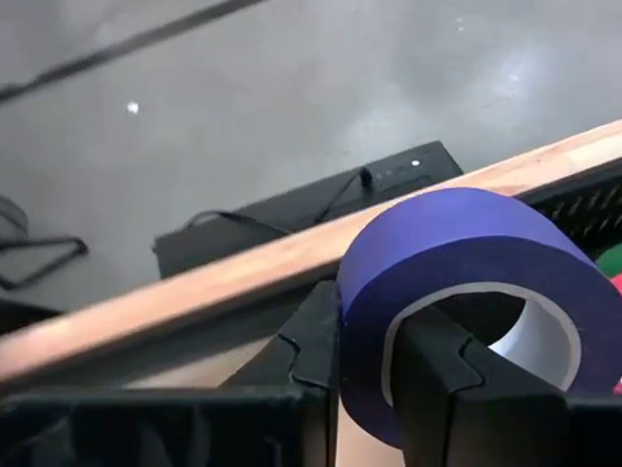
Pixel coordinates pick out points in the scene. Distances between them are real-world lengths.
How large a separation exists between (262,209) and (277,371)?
57.3cm

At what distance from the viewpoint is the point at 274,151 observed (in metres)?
1.25

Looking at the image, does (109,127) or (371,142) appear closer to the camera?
(371,142)

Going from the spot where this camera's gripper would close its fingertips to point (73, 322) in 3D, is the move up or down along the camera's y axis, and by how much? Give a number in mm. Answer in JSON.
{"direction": "down", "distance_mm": 25}

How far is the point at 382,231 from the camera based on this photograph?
0.09m

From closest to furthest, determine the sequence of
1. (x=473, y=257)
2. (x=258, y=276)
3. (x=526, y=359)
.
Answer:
(x=473, y=257)
(x=526, y=359)
(x=258, y=276)

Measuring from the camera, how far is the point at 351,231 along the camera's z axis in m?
0.20

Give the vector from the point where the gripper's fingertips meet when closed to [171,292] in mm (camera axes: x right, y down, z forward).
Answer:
(-83, 9, 102)

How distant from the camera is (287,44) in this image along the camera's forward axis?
138.9 centimetres

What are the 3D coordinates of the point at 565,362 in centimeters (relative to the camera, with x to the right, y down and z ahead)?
(5.4, 2.7, 8.7)

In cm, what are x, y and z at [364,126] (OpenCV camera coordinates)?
(15.6, -30.9, 121.1)

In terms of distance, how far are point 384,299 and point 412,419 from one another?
2.3 centimetres

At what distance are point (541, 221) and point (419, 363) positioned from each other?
0.04 meters

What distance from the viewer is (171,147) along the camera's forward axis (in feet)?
4.37

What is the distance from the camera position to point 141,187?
4.267 ft

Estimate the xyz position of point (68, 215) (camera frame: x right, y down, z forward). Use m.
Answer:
(-0.756, -0.054, 1.319)

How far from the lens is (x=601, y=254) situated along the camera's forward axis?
15.9cm

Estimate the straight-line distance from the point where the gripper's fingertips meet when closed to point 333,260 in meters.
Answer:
0.08

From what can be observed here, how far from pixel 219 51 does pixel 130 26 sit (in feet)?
1.39

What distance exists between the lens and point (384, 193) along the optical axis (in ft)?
1.98

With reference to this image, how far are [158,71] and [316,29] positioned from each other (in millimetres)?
567

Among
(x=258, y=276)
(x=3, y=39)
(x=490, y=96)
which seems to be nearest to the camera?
(x=258, y=276)

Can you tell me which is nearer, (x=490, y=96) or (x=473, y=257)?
(x=473, y=257)

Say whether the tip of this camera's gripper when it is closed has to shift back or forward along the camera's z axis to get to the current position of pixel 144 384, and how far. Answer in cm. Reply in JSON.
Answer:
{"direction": "forward", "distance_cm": 9.6}

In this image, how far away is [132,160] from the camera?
134.9cm

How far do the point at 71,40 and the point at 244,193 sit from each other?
41.52 inches

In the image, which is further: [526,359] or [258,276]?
[258,276]
